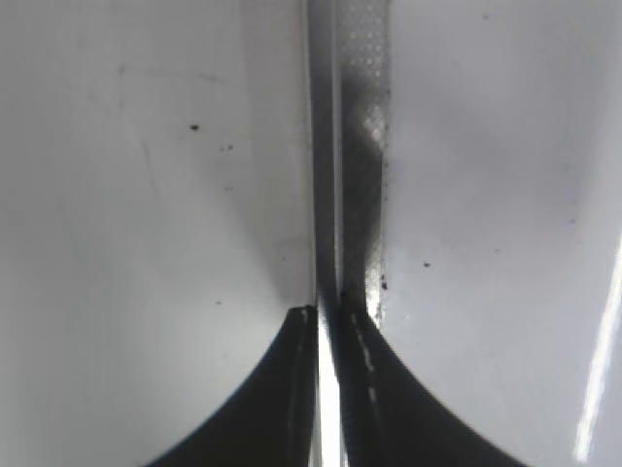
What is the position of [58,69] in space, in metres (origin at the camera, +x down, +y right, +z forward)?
(-0.033, -0.056, 0.107)

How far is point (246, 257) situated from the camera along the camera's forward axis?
125mm

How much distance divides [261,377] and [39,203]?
0.073 metres

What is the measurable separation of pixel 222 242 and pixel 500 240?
7.2 centimetres

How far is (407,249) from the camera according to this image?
0.123 m

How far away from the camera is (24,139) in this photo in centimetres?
11.3

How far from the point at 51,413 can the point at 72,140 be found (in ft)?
0.272

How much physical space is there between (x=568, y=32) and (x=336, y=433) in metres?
0.122

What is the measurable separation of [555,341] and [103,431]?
0.134 meters

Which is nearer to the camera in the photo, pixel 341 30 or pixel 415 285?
pixel 341 30

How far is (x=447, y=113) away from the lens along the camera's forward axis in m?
0.112

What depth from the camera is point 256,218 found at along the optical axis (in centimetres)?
12.2

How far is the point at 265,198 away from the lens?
12.0cm

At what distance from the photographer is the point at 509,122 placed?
0.113 m

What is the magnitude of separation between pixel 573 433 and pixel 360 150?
113 mm

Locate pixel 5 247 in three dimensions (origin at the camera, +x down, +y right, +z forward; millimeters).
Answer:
(8, -78, 123)

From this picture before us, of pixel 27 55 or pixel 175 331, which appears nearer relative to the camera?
pixel 27 55

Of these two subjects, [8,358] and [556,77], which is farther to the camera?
[8,358]

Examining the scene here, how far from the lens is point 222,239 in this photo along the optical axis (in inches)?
4.83

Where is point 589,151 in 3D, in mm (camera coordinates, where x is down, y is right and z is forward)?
(-16, 68, 117)

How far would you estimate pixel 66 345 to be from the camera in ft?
0.435

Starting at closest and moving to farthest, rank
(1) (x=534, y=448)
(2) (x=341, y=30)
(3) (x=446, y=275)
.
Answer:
(2) (x=341, y=30), (3) (x=446, y=275), (1) (x=534, y=448)

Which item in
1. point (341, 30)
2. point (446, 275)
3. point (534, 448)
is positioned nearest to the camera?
point (341, 30)
